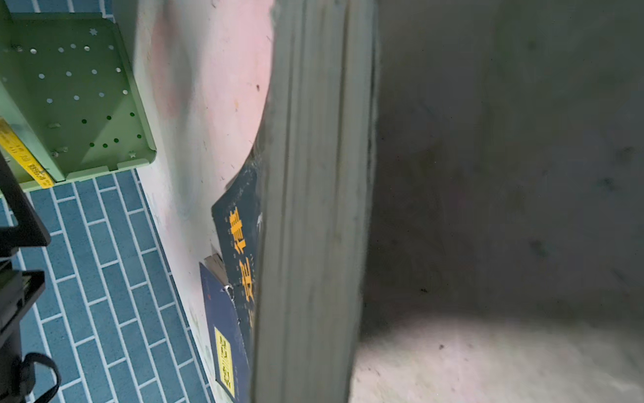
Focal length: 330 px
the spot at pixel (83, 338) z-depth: 617 mm
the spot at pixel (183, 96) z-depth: 292 mm
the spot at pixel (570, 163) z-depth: 77 mm
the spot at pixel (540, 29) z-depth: 75 mm
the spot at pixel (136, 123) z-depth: 449 mm
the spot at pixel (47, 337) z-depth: 589 mm
